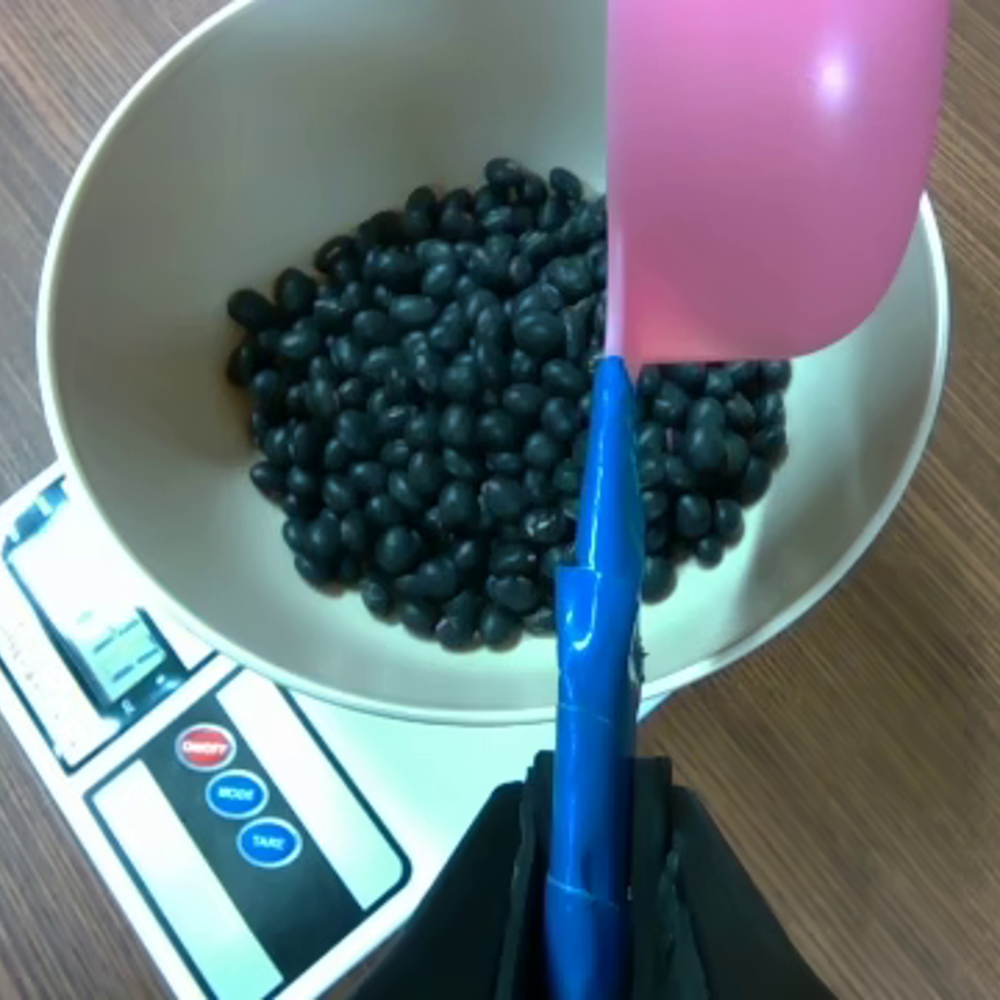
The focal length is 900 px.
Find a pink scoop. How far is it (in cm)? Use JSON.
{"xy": [770, 93], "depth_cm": 10.0}
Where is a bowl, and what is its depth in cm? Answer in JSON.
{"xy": [320, 106], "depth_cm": 20.9}
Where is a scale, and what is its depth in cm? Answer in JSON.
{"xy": [265, 806], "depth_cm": 21.6}
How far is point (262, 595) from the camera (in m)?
0.18
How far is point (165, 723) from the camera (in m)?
0.22
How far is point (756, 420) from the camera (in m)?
0.21
